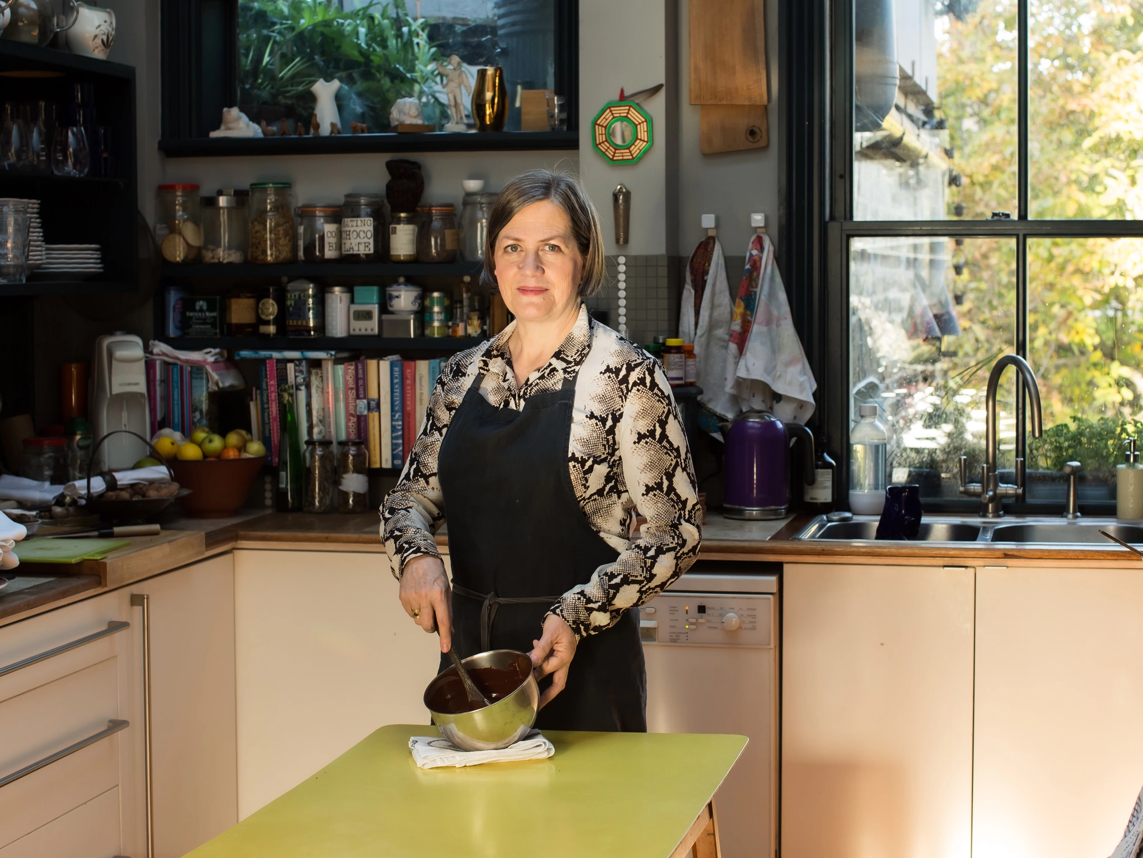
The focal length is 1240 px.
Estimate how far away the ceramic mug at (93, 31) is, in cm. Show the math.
Endpoints: (95, 6), (85, 55)
Actual size ≈ 12.5 cm
Size in pixels = sqrt((95 - 85)^2 + (55 - 6)^2) = 50 px
Distance = focal length * actual size / size in pixels = 1240 * 12.5 / 50 = 310.0 cm
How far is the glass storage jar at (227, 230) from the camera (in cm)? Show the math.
Endpoints: (223, 189), (223, 262)
Actual size ≈ 20.8 cm
Size in pixels = 262 - 189 = 73 px
Distance = focal length * actual size / size in pixels = 1240 * 20.8 / 73 = 353.3 cm
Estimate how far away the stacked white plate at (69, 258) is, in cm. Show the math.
Endpoints: (35, 269), (103, 269)
Actual size ≈ 17.0 cm
Size in pixels = 103 - 35 = 68 px
Distance = focal length * actual size / size in pixels = 1240 * 17.0 / 68 = 310.0 cm
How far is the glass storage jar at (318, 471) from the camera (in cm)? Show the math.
Endpoints: (320, 439), (318, 512)
Actual size ≈ 19.6 cm
Size in pixels = sqrt((320 - 318)^2 + (512 - 439)^2) = 73 px
Distance = focal length * actual size / size in pixels = 1240 * 19.6 / 73 = 332.9 cm
